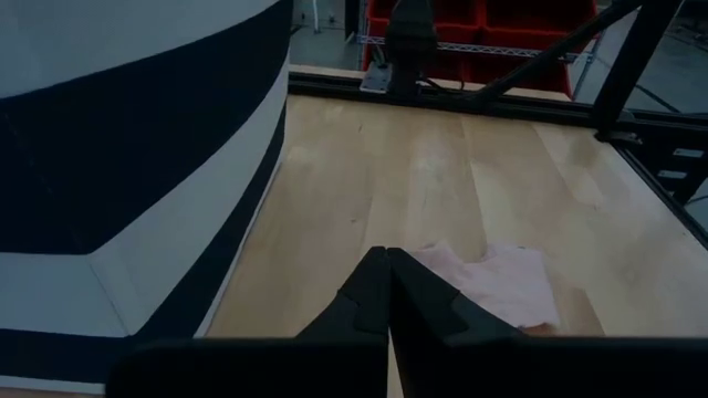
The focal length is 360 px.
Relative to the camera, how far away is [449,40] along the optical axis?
1843 mm

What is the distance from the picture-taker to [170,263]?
0.20m

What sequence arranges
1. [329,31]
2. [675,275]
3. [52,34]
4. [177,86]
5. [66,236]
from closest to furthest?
[52,34] → [66,236] → [177,86] → [675,275] → [329,31]

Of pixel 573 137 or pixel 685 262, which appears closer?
pixel 685 262

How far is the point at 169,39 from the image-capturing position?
0.14m

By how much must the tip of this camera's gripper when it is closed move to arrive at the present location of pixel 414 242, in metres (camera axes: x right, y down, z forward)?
(0.051, 0.023, 0.268)

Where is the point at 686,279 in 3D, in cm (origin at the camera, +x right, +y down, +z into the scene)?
(33.3, 7.7, 35.7)

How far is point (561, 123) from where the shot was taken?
646mm

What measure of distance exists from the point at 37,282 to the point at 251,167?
17.2 cm

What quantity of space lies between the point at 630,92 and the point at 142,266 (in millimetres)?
732

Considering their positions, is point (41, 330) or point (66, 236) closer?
point (66, 236)

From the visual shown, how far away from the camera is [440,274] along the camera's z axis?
343 millimetres

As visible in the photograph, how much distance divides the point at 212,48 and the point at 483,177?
0.40 meters

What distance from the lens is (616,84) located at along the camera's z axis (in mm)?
590

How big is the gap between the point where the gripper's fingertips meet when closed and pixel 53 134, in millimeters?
111

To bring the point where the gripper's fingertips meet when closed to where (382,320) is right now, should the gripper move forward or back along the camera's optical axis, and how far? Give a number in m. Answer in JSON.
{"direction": "back", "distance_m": 0.046}

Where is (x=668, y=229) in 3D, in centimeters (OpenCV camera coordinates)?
(37.0, 3.2, 41.9)

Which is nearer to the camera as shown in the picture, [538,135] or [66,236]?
[66,236]

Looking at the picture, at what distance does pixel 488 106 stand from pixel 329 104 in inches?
11.52

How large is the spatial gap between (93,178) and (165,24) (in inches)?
2.56

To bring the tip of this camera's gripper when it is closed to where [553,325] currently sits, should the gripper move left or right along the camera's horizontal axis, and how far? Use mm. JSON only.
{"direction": "right", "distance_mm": 160}

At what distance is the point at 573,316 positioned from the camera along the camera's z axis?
314mm

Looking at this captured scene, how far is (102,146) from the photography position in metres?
0.13

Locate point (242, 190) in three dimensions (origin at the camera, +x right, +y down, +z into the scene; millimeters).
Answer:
(-92, -10, 290)

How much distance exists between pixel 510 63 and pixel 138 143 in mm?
2033

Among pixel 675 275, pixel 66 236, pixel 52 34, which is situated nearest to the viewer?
pixel 52 34

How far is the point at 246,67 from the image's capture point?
0.737 ft
